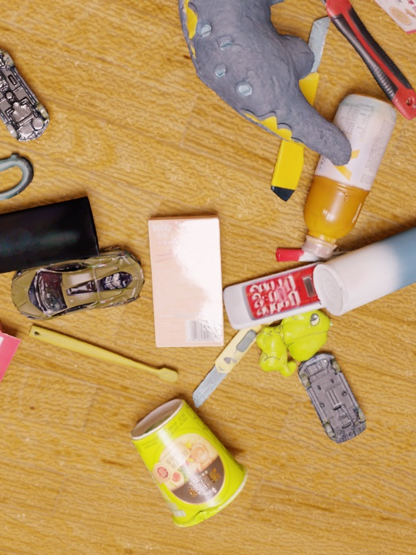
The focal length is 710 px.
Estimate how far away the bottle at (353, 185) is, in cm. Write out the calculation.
Edge pixels: (373, 97), (314, 259)
True size ≈ 20.1 cm
Apparent size = √((373 − 314)² + (259 − 97)²) = 172 px
Distance = focal length × true size / apparent size = 710 × 20.1 / 172 = 83.0 cm
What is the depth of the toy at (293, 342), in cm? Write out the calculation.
Edge pixels: (260, 354), (331, 324)
True size ≈ 9.7 cm
Apparent size = √((331 − 260)² + (354 − 324)²) = 77 px
Distance = focal length × true size / apparent size = 710 × 9.7 / 77 = 89.4 cm
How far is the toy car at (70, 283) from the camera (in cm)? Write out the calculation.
Edge pixels: (12, 301), (143, 271)
True size ≈ 15.8 cm
Apparent size = √((143 − 12)² + (301 − 271)²) = 134 px
Distance = focal length × true size / apparent size = 710 × 15.8 / 134 = 83.7 cm
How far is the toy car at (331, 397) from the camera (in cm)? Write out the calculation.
Edge pixels: (311, 357), (352, 438)
True size ≈ 11.7 cm
Apparent size = √((352 − 311)² + (438 − 357)²) = 91 px
Distance = focal length × true size / apparent size = 710 × 11.7 / 91 = 91.3 cm
